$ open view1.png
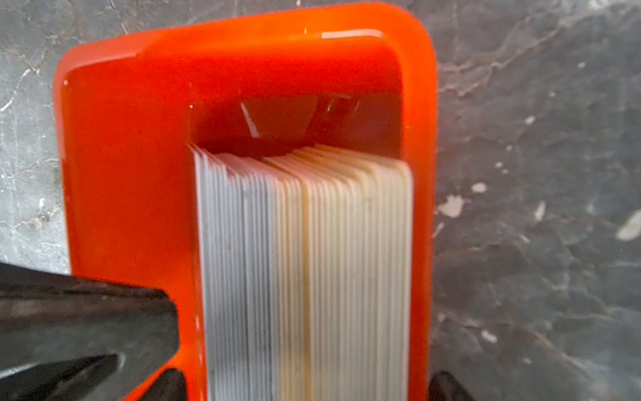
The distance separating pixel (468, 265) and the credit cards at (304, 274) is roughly 5.2 cm.
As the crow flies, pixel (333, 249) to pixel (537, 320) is 6.3 cm.
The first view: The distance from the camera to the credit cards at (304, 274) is 6.9 cm.
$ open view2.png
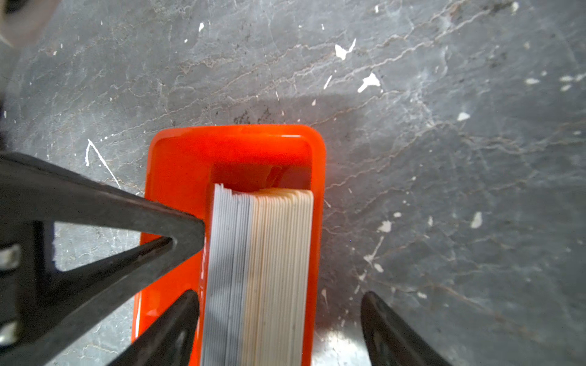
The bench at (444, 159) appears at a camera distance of 9.8 cm.
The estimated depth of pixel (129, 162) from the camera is 17.9 cm.
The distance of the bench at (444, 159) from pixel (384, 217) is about 3.8 cm.
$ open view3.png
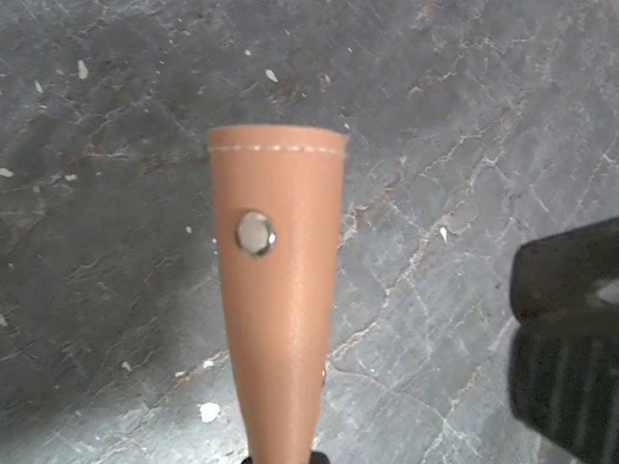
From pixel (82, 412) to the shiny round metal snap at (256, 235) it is 13.0 cm.
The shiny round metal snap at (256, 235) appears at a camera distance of 7.5 cm.
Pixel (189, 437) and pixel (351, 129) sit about 15.6 cm from each other.
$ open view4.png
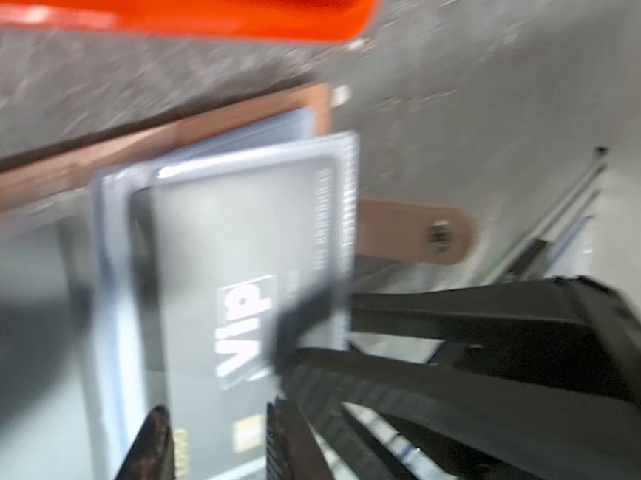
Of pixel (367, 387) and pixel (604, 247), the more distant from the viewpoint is pixel (604, 247).
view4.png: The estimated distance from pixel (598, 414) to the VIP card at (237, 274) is 8.5 cm.
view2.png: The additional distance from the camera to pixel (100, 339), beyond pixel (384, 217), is 7.4 cm.
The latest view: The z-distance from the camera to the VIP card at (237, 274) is 12.7 cm.
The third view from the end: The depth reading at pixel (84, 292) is 7.6 cm.
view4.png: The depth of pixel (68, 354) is 10.3 cm.
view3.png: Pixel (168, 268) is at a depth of 19.1 cm.
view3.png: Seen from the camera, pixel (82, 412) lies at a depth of 16.7 cm.
